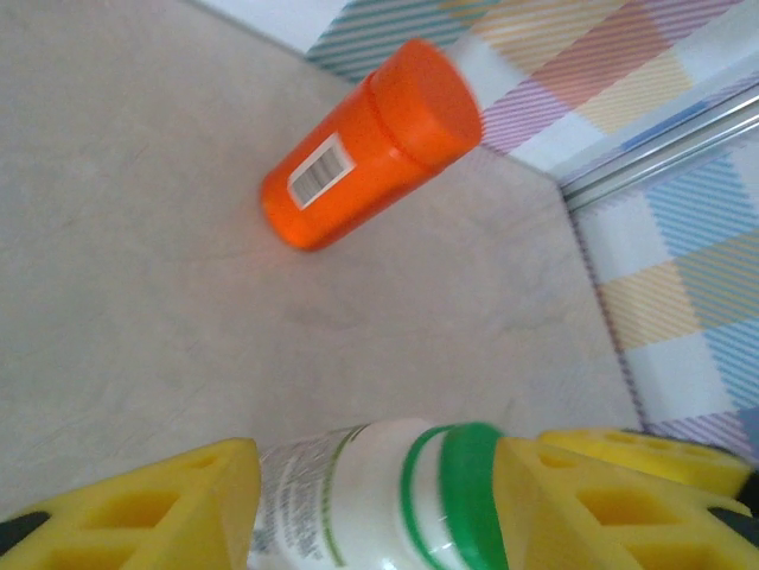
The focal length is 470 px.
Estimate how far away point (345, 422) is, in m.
0.234
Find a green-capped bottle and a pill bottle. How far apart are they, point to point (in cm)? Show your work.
Green-capped bottle: pixel (369, 500), depth ≈ 12.9 cm
Pill bottle: pixel (369, 143), depth ≈ 19.1 cm
Gap in the image plane ≈ 11.8 cm
Depth gap = 19.1 - 12.9 = 6.2 cm
Distance = sqrt(gap in the image plane^2 + depth gap^2) = sqrt(11.8^2 + 6.2^2) = 13.3 cm
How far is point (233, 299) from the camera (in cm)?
21.5
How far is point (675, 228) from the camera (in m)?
0.540
